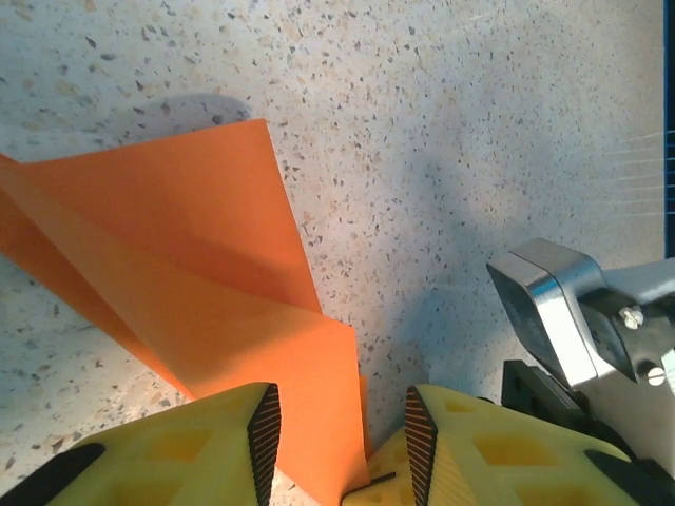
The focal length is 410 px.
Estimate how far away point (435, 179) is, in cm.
19.8
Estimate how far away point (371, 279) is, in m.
0.171
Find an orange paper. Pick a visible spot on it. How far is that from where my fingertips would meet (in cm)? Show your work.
Where the fingertips would meet: at (343, 403), depth ≈ 9.3 cm
Orange paper: at (167, 239), depth ≈ 11.5 cm
Ahead = object depth - fingertip depth = 11.5 - 9.3 = 2.2 cm
Right of the fingertips ≈ -4.9 cm
Down from the fingertips ≈ -3.8 cm
Distance = sqrt(ahead^2 + right^2 + down^2) = sqrt(2.2^2 + (-4.9)^2 + (-3.8)^2) = 6.6 cm
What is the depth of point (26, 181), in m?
0.093
